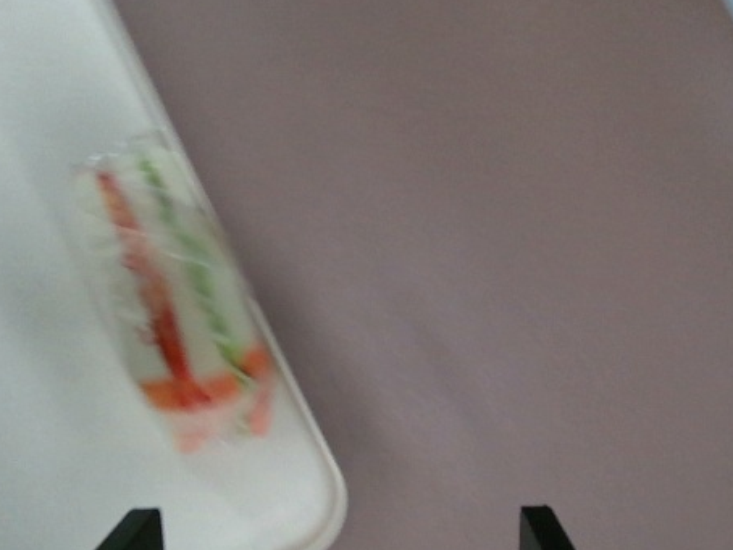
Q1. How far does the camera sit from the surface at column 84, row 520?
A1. Roughly 30.4 centimetres

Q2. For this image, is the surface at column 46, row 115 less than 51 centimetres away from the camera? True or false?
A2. True

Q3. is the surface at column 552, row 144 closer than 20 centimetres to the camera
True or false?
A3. False

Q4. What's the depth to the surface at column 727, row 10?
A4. Roughly 35.8 centimetres

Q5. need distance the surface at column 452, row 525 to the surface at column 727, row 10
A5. Roughly 33.4 centimetres

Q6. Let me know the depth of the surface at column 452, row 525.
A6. Roughly 33.0 centimetres

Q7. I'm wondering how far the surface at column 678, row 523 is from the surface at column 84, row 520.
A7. Roughly 32.4 centimetres

